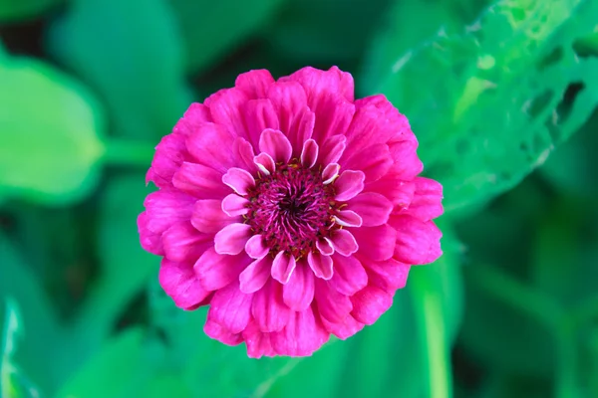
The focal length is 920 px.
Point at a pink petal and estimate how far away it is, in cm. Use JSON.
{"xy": [326, 100], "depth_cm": 20.1}
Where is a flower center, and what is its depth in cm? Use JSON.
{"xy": [291, 209], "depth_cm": 21.7}
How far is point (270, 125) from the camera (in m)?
0.20
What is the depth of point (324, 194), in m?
0.21
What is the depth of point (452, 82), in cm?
24.5
